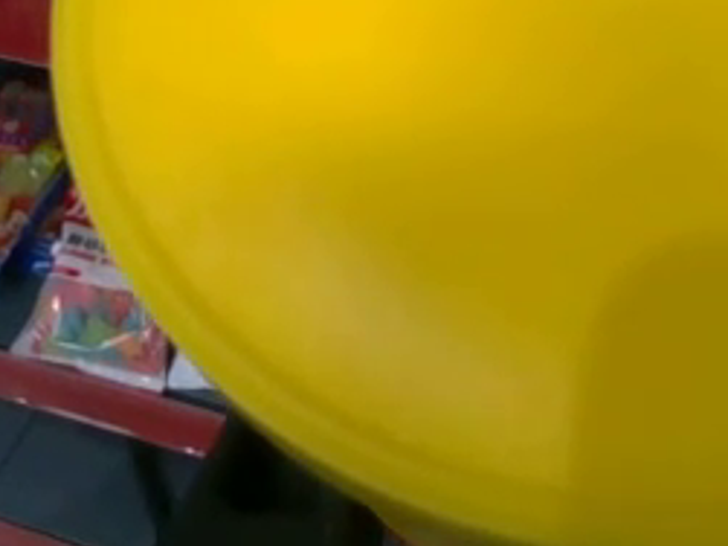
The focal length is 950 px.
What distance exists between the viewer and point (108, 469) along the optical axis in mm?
1155

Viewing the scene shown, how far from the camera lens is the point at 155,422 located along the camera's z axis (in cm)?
75.5

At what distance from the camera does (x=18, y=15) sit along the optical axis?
1.274 ft

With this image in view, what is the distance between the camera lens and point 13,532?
1159mm

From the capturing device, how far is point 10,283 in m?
0.81

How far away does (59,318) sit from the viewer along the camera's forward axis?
2.550 ft

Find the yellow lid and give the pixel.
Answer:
(665,117)

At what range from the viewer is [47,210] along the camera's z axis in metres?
0.83

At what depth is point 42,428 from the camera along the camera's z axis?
119.5 cm
